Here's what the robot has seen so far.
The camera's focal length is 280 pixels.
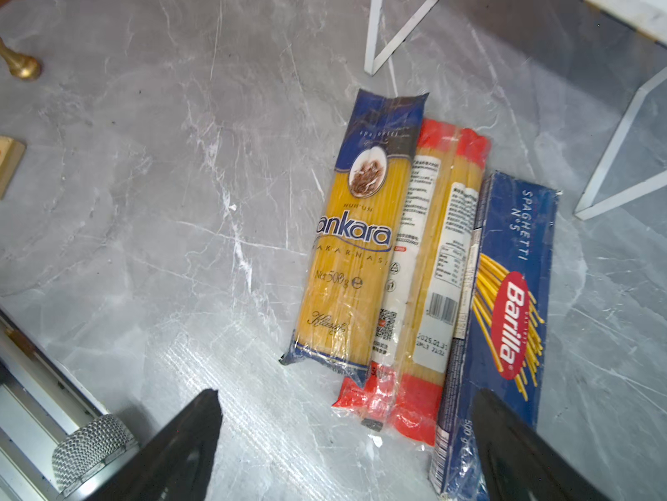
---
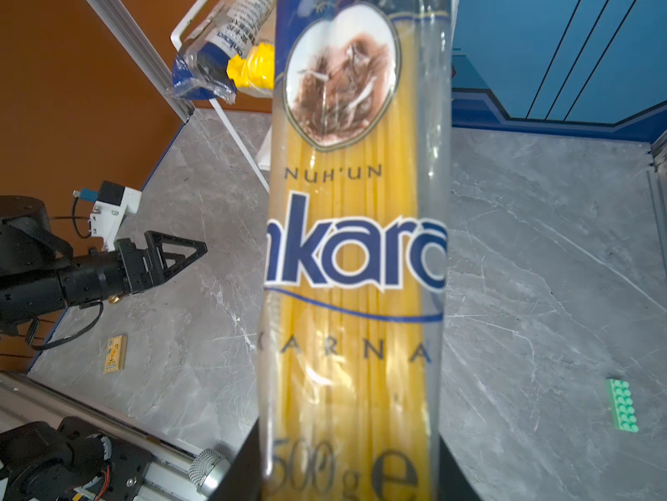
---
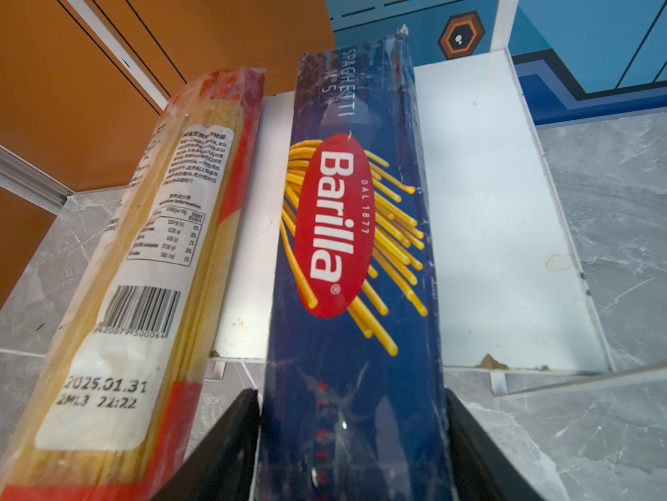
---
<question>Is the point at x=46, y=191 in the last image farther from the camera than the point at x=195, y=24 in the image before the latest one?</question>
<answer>Yes.</answer>
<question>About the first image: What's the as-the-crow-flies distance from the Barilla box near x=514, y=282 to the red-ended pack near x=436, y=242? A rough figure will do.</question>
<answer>7 cm.</answer>
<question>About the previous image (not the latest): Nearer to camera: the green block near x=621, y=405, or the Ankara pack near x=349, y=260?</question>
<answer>The Ankara pack.</answer>
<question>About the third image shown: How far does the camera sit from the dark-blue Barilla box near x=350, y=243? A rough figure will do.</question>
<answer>10 cm.</answer>
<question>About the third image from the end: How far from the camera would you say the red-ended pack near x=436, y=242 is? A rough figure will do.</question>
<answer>26 cm.</answer>
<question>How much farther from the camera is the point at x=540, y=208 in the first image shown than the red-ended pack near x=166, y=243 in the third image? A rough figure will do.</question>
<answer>11 cm.</answer>
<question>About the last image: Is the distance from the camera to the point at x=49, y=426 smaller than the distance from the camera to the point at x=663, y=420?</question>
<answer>Yes.</answer>
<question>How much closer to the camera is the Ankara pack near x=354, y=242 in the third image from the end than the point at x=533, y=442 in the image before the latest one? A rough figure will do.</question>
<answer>14 cm.</answer>
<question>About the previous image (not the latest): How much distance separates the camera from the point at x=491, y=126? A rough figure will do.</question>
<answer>63 cm.</answer>
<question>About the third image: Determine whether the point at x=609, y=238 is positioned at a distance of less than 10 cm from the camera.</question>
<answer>No.</answer>
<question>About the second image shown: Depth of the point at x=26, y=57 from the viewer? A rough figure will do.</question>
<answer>57 cm.</answer>
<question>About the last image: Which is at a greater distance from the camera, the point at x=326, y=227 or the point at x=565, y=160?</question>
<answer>The point at x=565, y=160.</answer>
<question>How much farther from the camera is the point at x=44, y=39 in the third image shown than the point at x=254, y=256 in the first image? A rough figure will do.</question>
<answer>5 cm.</answer>
